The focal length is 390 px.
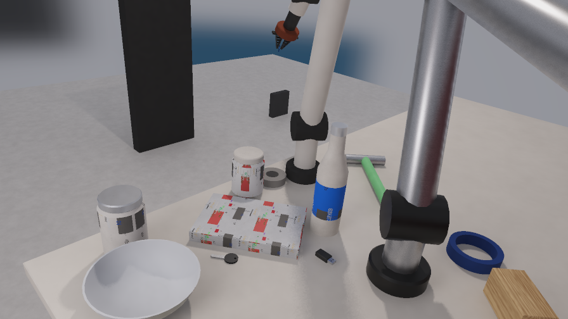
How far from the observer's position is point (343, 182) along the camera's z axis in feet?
2.420

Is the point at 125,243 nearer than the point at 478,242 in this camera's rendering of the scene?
Yes

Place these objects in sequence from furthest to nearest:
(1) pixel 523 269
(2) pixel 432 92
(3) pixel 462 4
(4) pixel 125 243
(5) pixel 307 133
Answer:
(5) pixel 307 133
(1) pixel 523 269
(4) pixel 125 243
(2) pixel 432 92
(3) pixel 462 4

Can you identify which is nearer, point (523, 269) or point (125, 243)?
point (125, 243)

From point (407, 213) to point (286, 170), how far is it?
42.8cm

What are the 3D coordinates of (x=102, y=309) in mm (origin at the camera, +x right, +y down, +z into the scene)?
(-261, 215, 561)

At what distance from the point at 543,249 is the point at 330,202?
1.518ft

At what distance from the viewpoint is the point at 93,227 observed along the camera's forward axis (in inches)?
87.86

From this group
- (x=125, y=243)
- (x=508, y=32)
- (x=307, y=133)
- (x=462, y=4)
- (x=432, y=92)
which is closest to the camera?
(x=508, y=32)

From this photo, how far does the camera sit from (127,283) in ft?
2.066

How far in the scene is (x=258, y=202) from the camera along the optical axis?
84.2 centimetres

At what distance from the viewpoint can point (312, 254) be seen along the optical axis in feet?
2.415

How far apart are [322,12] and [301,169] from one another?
14.85 inches

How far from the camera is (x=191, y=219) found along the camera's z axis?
803 mm

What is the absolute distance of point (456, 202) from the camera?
94.6 cm

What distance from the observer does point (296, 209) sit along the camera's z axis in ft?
2.714

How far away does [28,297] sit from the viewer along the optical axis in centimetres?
175.9

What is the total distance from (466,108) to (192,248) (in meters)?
1.357

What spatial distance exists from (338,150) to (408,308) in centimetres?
29.0

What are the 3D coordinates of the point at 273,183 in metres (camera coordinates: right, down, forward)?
(-0.025, 0.057, 0.935)

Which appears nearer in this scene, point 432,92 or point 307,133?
point 432,92

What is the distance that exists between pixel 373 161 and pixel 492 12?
27.16 inches

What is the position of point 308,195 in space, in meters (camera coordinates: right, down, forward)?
(0.058, 0.086, 0.922)
